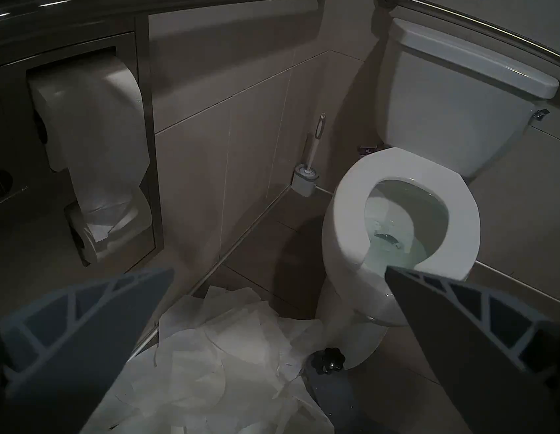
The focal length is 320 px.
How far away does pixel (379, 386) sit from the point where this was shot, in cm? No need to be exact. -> 91 centimetres.
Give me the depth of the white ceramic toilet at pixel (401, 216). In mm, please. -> It's about 954 millimetres away.
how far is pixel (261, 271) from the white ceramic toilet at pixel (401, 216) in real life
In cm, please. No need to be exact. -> 50 centimetres or so.
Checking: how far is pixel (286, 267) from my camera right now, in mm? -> Maybe 1145 millimetres.
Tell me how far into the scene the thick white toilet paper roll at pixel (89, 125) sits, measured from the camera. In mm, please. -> Roughly 350 millimetres from the viewpoint.
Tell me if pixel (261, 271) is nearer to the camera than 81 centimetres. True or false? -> False.
